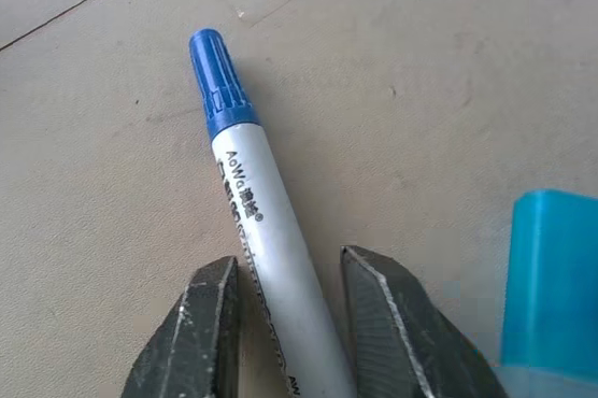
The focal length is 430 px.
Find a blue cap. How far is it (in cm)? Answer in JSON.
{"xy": [228, 107], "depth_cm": 12.5}
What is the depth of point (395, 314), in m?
0.073
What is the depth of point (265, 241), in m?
0.110
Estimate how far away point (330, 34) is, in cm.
12.8
